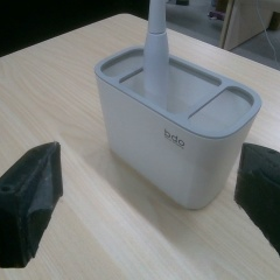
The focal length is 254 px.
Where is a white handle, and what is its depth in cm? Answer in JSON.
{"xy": [156, 53], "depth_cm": 21.9}
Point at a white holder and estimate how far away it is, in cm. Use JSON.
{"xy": [176, 132], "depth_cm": 19.4}
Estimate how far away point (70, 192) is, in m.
0.286
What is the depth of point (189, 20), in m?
2.244
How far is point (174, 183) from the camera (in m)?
0.244
